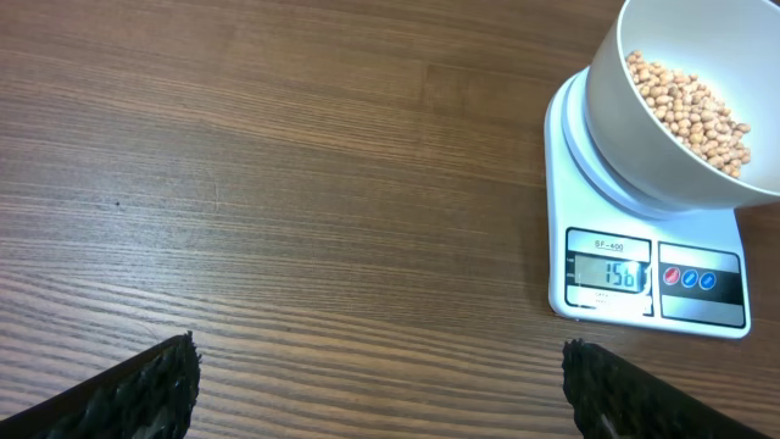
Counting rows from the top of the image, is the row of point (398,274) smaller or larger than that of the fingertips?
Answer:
smaller
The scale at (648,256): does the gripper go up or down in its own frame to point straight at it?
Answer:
down
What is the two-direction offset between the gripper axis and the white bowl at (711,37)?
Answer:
right 9.6 in and up 2.6 in
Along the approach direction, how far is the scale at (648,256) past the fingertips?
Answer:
about 6.8 in
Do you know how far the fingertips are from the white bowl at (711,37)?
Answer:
about 14.2 in
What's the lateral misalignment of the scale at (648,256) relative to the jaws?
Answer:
right 7.3 in
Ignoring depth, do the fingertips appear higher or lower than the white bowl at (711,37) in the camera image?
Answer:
lower
